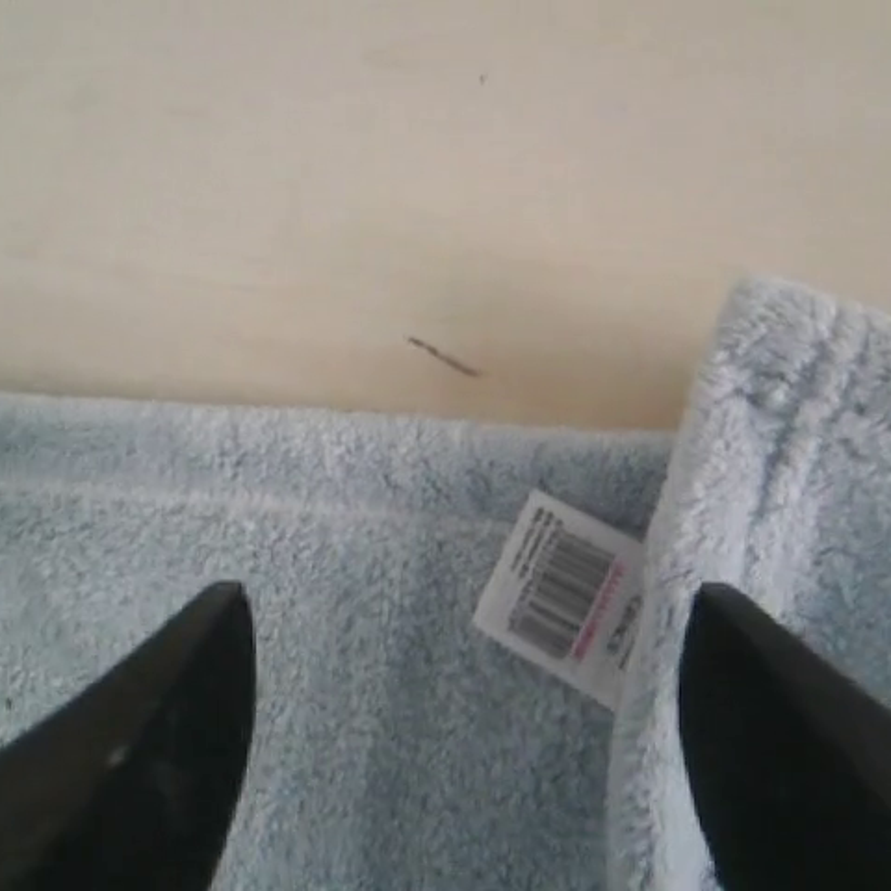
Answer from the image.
Query: Work out how the tool tip must move in its own frame to touch the small dark scratch seen at (414, 342).
Result: Left 1.2 centimeters; up 1.7 centimeters; forward 8.5 centimeters
Query: How far ahead of the fingertips is the white barcode tag seen at (559, 602), measured along the gripper's pointing direction?
[A] 2.9 centimeters
[B] 10.0 centimeters
[C] 5.4 centimeters
[D] 18.6 centimeters
Result: C
Query: In image terms, is the towel seen at (10, 565) left of the end effector?
[A] Yes
[B] No
Result: A
Query: In this picture, how far from the camera is the towel seen at (10, 565)?
[A] 35.9 centimeters
[B] 61.7 centimeters
[C] 20.9 centimeters
Result: C
Query: How far left or right should I steer the arm to line up with the white barcode tag seen at (559, 602)?
Result: Right 1.8 centimeters
